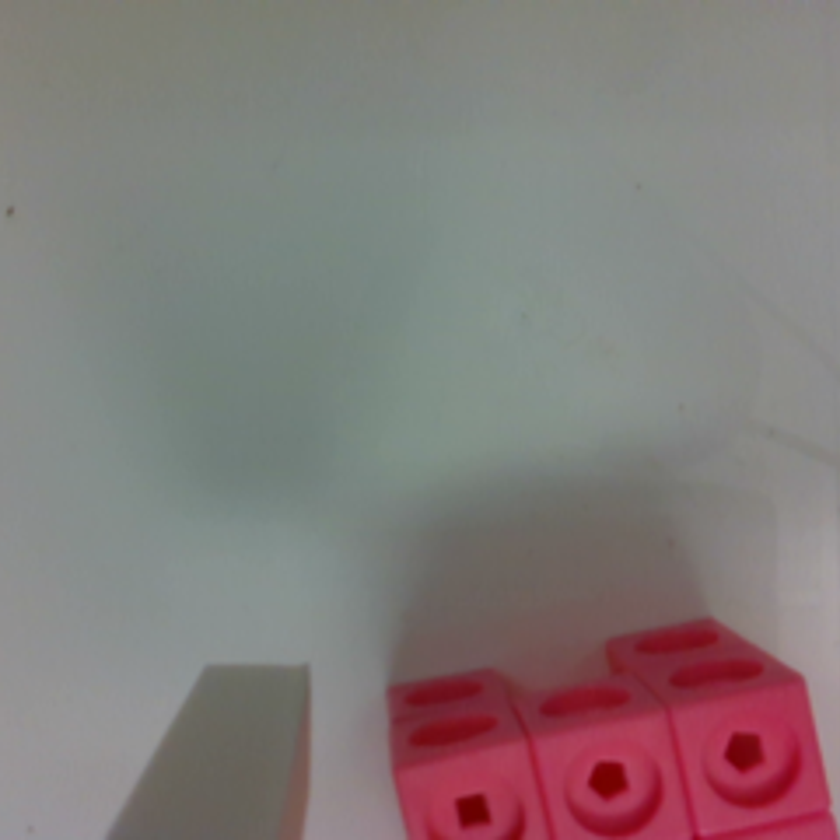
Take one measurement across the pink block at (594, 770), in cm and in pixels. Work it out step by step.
Real size ≈ 1.9 cm
Edge pixels: (539, 783), (672, 752)
Apparent size = sqrt((672 - 539)^2 + (783 - 752)^2) = 137 px
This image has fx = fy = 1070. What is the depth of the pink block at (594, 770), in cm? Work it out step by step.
Depth = focal length * real size / apparent size = 1070 * 1.9 / 137 = 14.8 cm
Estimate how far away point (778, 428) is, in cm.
18.6
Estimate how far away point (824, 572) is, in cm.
18.6
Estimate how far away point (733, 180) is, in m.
0.19
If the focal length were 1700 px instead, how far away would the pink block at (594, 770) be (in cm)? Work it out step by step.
Depth = focal length * real size / apparent size = 1700 * 1.9 / 137 = 23.6 cm
